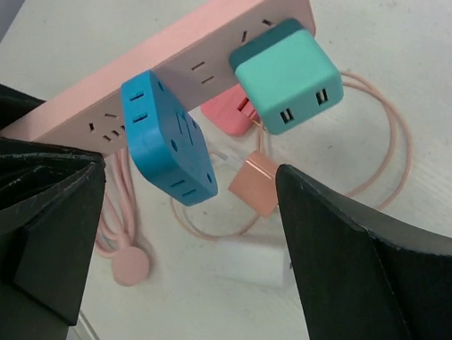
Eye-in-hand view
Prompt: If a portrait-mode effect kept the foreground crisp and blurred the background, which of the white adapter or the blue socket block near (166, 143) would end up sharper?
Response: The blue socket block

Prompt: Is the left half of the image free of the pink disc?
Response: No

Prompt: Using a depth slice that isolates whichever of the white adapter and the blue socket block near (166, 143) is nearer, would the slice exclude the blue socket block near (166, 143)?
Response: No

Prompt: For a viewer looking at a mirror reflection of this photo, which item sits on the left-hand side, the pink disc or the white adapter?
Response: The white adapter

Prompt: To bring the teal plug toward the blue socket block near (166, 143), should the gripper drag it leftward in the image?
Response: Yes

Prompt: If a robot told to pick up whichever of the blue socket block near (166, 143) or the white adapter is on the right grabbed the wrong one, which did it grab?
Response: The blue socket block

